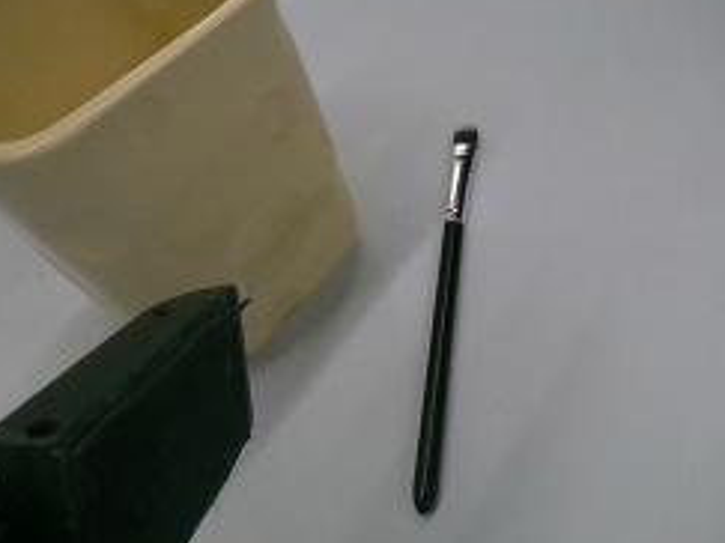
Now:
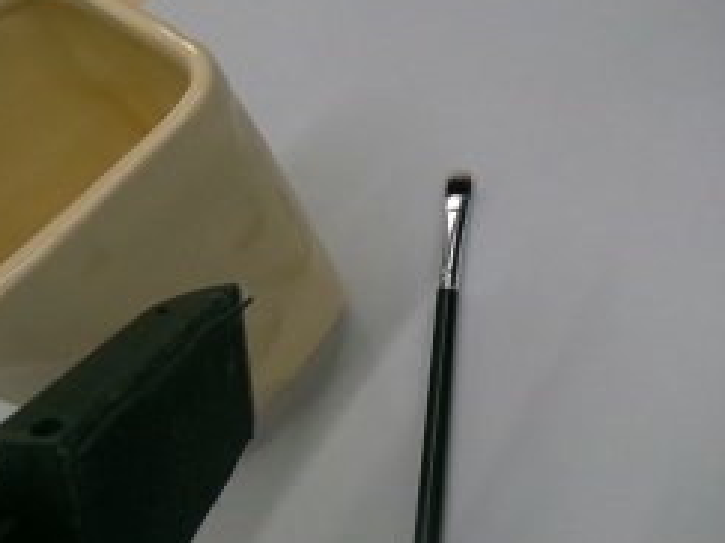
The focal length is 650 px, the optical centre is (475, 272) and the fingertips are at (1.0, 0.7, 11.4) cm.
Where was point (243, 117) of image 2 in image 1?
[282, 23]
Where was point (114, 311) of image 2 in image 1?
[165, 172]
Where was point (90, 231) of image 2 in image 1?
[152, 87]
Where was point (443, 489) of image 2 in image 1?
[446, 407]
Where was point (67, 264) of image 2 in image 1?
[131, 114]
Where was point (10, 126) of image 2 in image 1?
[66, 42]
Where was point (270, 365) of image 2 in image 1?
[290, 273]
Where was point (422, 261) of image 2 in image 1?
[430, 199]
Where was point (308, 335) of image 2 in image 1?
[324, 257]
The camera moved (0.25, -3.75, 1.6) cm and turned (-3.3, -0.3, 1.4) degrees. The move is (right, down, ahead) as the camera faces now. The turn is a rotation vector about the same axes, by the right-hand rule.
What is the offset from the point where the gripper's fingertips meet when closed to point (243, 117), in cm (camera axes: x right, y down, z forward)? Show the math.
In image 1: (282, 23)
Lens distortion: small
Without the rotation = (282, 23) rotated by (3.3, 0.3, -1.4) degrees = (274, -16)
Shift in y = -16 - 117 = -133 px
Pixels from centre = -16 - 272 = -288 px
Depth = (focal length · move down - pixels from centre · move ahead) / shift = (650 · (-3.75) - (-288) · 1.6) / (-133) = (-2437.5 - (-460.8)) / (-133) = -1976.7 / (-133) = 14.9 cm
Right of the camera = (x - centre x) · depth / focal length = (243 - 475) · 14.9 / 650 = -5.3 cm
Down from the camera = (y - centre y) · depth / focal length = (117 - 272) · 14.9 / 650 = -3.6 cm
Offset = (right, down, depth) - fingertips = (-5.3, -3.6, 14.9) - (1.0, 0.7, 11.4) = (-6.3, -4.3, 3.5) cm
Between the fingers? no
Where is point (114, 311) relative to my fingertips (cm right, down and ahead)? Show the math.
In image 1: (165, 172)
Lens distortion: small
Without the rotation = (165, 172) rotated by (3.3, 0.3, -1.4) degrees = (163, 141)
Shift in y = 141 - 311 = -170 px
Pixels from centre = 141 - 272 = -131 px
Depth = (focal length · move down - pixels from centre · move ahead) / shift = (650 · (-3.75) - (-131) · 1.6) / (-170) = (-2437.5 - (-209.6)) / (-170) = -2227.9 / (-170) = 13.1 cm
Right of the camera = (x - centre x) · depth / focal length = (114 - 475) · 13.1 / 650 = -7.3 cm
Down from the camera = (y - centre y) · depth / focal length = (311 - 272) · 13.1 / 650 = 0.8 cm
Offset = (right, down, depth) - fingertips = (-7.3, 0.8, 13.1) - (1.0, 0.7, 11.4) = (-8.3, 0.1, 1.7) cm
Between the fingers? no
